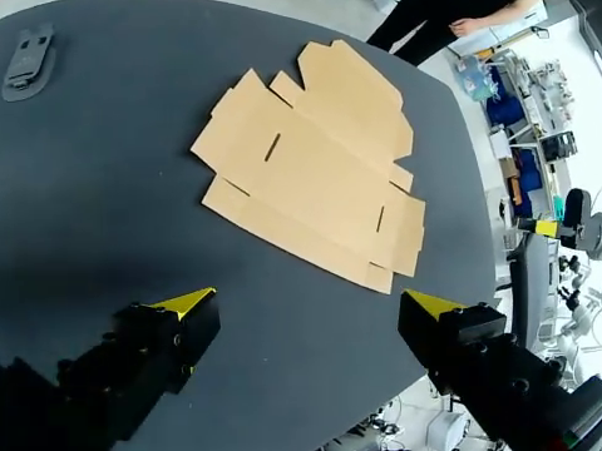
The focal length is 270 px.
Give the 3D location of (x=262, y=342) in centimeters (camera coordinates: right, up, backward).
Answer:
(-4.3, -13.1, -27.3)

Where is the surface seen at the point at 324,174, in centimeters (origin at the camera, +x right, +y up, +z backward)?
(3.0, 6.7, -34.2)

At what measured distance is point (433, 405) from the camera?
1646 millimetres

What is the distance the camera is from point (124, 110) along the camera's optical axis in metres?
0.220

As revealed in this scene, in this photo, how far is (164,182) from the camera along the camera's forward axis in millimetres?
241

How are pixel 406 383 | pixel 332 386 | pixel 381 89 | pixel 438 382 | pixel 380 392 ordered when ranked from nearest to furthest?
1. pixel 438 382
2. pixel 332 386
3. pixel 380 392
4. pixel 406 383
5. pixel 381 89

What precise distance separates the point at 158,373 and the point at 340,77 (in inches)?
17.84

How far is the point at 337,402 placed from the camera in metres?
0.309

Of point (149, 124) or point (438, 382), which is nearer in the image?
point (438, 382)

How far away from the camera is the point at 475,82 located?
101.00 inches

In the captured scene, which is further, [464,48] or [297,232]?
[464,48]

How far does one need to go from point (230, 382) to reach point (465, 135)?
82.3 centimetres

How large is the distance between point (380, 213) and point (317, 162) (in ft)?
0.421

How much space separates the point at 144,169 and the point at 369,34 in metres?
2.299

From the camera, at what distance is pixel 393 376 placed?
369mm

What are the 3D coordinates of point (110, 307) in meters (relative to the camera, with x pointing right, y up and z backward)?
(-0.181, -0.083, -0.197)

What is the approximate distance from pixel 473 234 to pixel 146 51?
0.757m

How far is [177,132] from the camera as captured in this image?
251 millimetres

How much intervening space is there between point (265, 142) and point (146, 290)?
8.37 inches

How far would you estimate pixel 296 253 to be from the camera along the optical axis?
0.307 metres

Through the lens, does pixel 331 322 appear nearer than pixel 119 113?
No

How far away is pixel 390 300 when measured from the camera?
1.252 ft

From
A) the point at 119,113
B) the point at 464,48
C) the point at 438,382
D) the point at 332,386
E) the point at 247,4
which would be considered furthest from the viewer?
the point at 464,48
